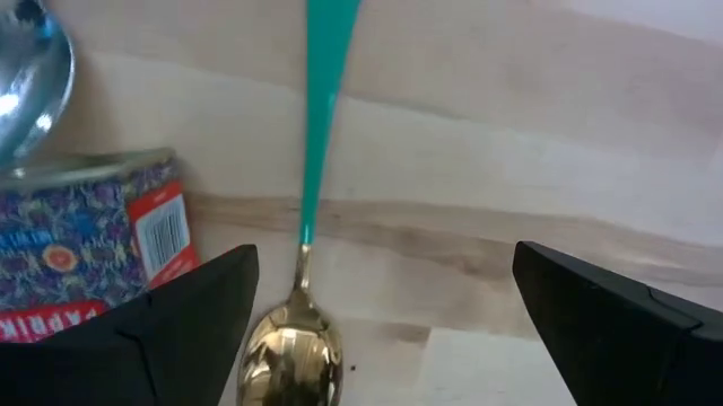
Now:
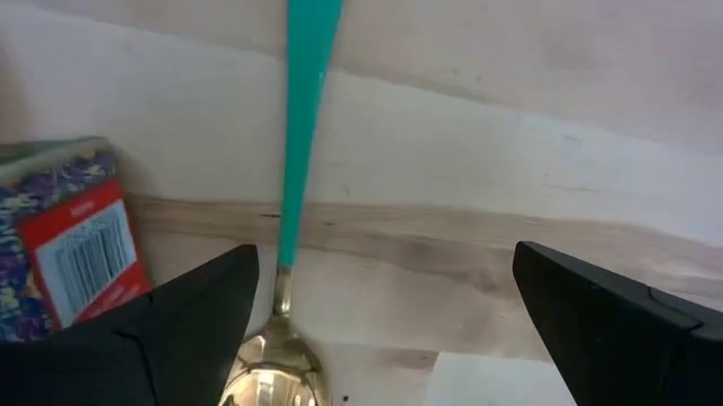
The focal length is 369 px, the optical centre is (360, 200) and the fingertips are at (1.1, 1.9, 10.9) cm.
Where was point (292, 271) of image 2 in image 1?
[310, 251]
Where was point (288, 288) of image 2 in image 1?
[307, 266]
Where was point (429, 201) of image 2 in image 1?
[418, 198]
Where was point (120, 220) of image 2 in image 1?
[180, 209]
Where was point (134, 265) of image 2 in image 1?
[188, 246]
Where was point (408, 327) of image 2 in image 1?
[406, 305]
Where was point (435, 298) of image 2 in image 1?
[426, 279]
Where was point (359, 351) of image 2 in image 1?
[364, 326]
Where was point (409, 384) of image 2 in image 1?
[407, 356]
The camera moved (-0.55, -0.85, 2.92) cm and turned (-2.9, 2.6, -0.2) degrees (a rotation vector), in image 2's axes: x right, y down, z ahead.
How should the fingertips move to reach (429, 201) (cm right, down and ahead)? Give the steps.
In image 1: (418, 198)
Lens distortion: small
Corrected for the turn = (418, 198) rotated by (2.9, -2.6, 0.2) degrees = (401, 180)
Shift in x = 401 − 429 = -28 px
Pixels from centre = 401 − 360 = 41 px
Depth = (focal length × move right − pixels from centre × move ahead) ÷ shift = (369 × (-0.55) − 41 × 2.92) ÷ (-28) = (-202.95 − 119.72) ÷ (-28) = -322.67 ÷ (-28) = 11.5 cm
Right of the camera = (x − centre x) × depth ÷ focal length = (429 − 360) × 11.5 ÷ 369 = 2.2 cm
Down from the camera = (y − centre y) × depth ÷ focal length = (201 − 200) × 11.5 ÷ 369 = 0.0 cm
From the fingertips = (right, down, depth) − fingertips = (2.2, 0.0, 11.5) − (1.1, 1.9, 10.9) = (1.1, -1.9, 0.6) cm
Between the fingers? maybe
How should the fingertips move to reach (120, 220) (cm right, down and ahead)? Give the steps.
In image 1: (180, 209)
Lens distortion: small
Corrected for the turn = (180, 209) rotated by (2.9, -2.6, 0.2) degrees = (159, 190)
Shift in x = 159 − 120 = 39 px
Pixels from centre = 159 − 360 = -201 px
Depth = (focal length × move right − pixels from centre × move ahead) ÷ shift = (369 × (-0.55) − (-201) × 2.92) ÷ 39 = (-202.95 − (-586.92)) ÷ 39 = 383.97 ÷ 39 = 9.8 cm
Right of the camera = (x − centre x) × depth ÷ focal length = (120 − 360) × 9.8 ÷ 369 = -6.4 cm
Down from the camera = (y − centre y) × depth ÷ focal length = (220 − 200) × 9.8 ÷ 369 = 0.5 cm
From the fingertips = (right, down, depth) − fingertips = (-6.4, 0.5, 9.8) − (1.1, 1.9, 10.9) = (-7.5, -1.4, -1.1) cm
Between the fingers? no
